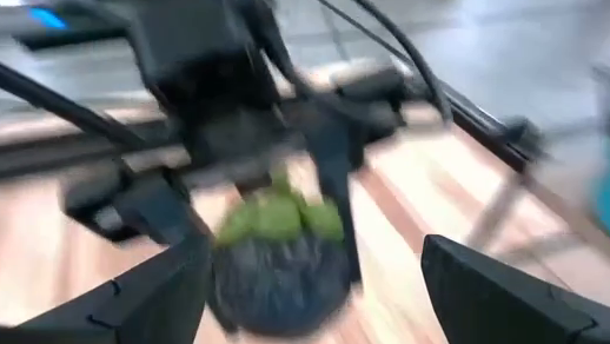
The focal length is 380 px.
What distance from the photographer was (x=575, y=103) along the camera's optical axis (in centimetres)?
246.0

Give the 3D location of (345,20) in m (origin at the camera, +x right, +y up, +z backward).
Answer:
(0.340, 1.286, -3.334)

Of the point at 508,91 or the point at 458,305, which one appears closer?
the point at 458,305

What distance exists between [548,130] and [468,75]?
661mm

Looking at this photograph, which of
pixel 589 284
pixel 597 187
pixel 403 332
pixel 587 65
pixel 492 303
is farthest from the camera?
pixel 587 65

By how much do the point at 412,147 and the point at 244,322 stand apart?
48.5 centimetres

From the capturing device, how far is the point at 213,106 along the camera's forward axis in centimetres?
18.6

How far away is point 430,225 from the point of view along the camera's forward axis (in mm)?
463

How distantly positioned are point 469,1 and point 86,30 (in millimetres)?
3879

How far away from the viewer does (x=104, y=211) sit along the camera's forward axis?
0.611 feet

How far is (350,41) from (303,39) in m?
0.36

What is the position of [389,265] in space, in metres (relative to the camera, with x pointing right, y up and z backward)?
(0.089, -0.100, -0.413)

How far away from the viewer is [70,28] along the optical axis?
707 millimetres

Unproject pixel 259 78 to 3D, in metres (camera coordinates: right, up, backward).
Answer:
(-0.022, 0.044, -0.182)

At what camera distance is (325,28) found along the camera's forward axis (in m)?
3.14

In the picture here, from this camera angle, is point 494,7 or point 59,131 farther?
point 494,7

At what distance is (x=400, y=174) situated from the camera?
0.53 metres

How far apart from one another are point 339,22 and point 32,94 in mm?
3139

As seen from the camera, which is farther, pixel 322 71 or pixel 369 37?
pixel 369 37

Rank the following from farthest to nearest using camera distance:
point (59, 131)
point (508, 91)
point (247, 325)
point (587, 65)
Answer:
point (587, 65), point (508, 91), point (59, 131), point (247, 325)

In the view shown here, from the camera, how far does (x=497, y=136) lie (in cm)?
59.4

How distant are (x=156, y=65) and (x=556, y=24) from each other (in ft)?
13.90

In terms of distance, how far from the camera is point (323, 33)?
3067mm
